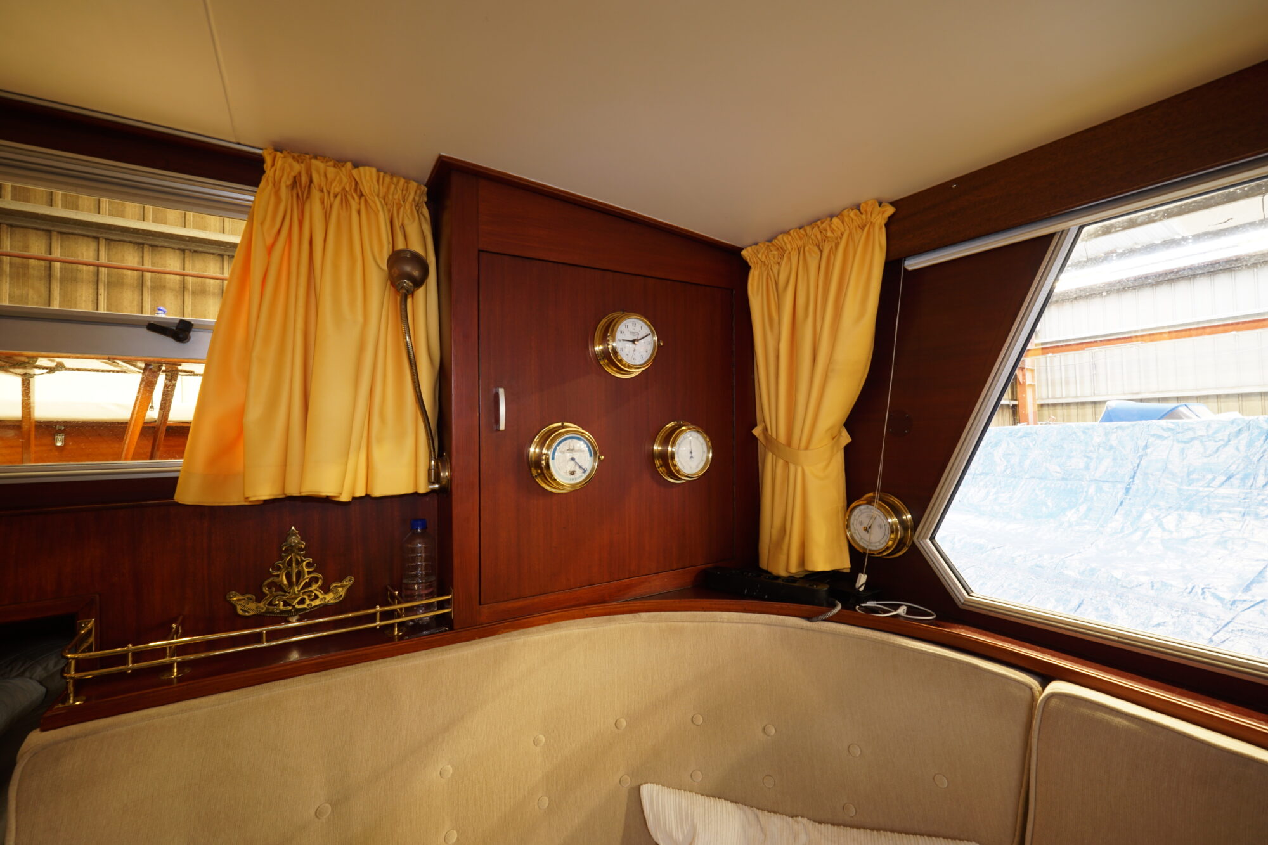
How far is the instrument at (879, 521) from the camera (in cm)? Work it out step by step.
Edges: (845, 525), (914, 525)
Physical size ≈ 15.2 cm
Size in the image = 914 - 845 = 69 px
Focal length ≈ 530 px
Depth = focal length × physical size / size in the image = 530 × 15.2 / 69 = 116.8 cm
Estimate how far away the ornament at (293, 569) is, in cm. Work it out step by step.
Edges: (305, 543), (237, 613)
Physical size ≈ 18.5 cm
Size in the image = √((305 - 237)² + (613 - 543)²) = 98 px
Depth = focal length × physical size / size in the image = 530 × 18.5 / 98 = 100.1 cm
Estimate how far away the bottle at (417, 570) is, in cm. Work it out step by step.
Edges: (419, 518), (418, 634)
Physical size ≈ 23.2 cm
Size in the image = √((419 - 418)² + (634 - 518)²) = 116 px
Depth = focal length × physical size / size in the image = 530 × 23.2 / 116 = 106.0 cm
